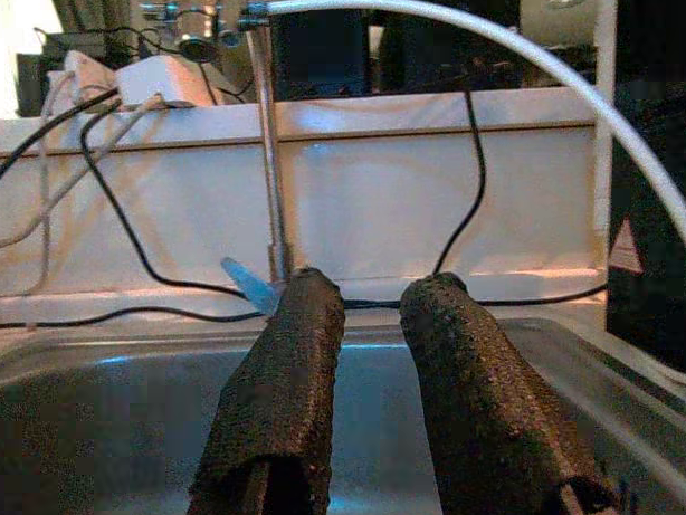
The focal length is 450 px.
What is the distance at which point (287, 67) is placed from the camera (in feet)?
1.808

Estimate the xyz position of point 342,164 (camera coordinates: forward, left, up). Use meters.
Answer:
(0.486, 0.001, 0.101)

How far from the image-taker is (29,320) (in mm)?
511

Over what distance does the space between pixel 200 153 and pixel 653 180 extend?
0.410 meters

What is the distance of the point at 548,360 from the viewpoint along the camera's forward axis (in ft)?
1.176

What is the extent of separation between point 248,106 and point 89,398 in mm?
318

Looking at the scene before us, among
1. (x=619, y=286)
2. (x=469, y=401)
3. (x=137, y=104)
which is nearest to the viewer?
(x=469, y=401)

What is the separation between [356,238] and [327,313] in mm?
415

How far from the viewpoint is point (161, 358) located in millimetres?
428

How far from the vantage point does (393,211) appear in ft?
1.615

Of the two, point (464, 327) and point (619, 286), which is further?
point (619, 286)

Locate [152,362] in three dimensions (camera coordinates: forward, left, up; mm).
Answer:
(427, 181, -99)

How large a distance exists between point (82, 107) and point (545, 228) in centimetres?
51.1

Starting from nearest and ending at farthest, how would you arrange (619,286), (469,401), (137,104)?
(469,401), (619,286), (137,104)

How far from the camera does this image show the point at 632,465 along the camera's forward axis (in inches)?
9.29

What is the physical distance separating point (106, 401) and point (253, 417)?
428mm

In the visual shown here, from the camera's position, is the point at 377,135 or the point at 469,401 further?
the point at 377,135

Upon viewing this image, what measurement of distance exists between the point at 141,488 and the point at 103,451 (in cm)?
5.1

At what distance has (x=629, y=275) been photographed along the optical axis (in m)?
0.348

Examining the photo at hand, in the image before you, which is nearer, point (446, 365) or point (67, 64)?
point (446, 365)

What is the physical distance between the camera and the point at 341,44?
1.785ft

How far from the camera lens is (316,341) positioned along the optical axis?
7.4 cm

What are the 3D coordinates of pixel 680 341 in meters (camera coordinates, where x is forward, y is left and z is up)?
(0.297, -0.225, -0.056)
